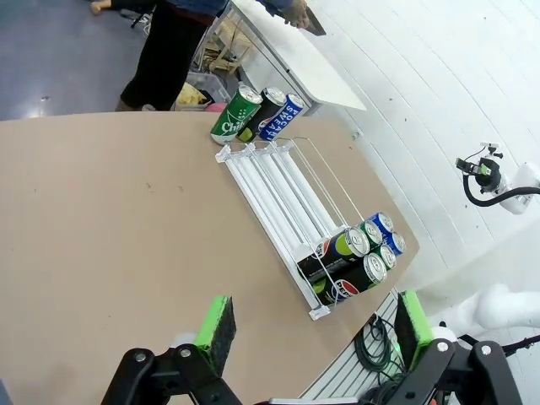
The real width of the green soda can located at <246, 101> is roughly 5 centimeters.
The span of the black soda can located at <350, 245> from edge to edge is 5 centimeters.
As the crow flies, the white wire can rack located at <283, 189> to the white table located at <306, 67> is 89 centimeters.
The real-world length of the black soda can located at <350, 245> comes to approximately 14 centimeters.
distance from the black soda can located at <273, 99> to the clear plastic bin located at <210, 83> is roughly 180 centimeters
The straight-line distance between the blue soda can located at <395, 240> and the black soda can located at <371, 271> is 16 centimeters.
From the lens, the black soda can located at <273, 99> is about 61 centimeters away.
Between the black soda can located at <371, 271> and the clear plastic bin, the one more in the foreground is the black soda can.
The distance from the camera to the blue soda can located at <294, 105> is 68 centimeters.
